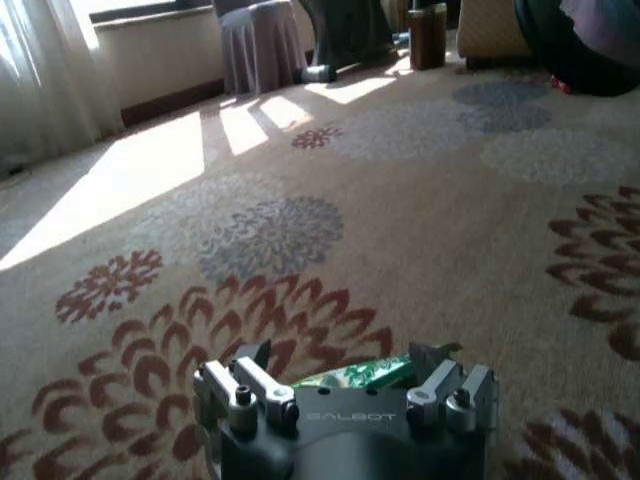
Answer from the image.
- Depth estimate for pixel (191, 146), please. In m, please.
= 1.5
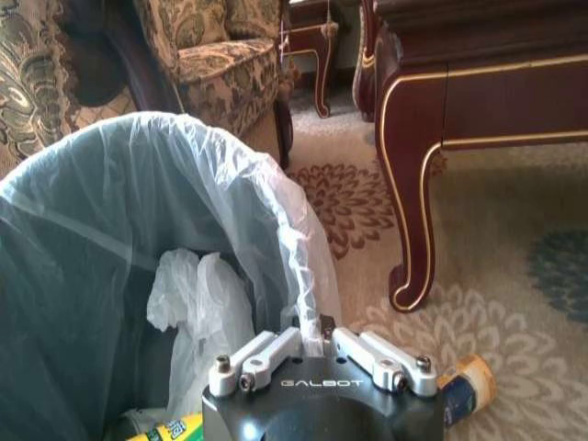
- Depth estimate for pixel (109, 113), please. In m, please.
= 0.5
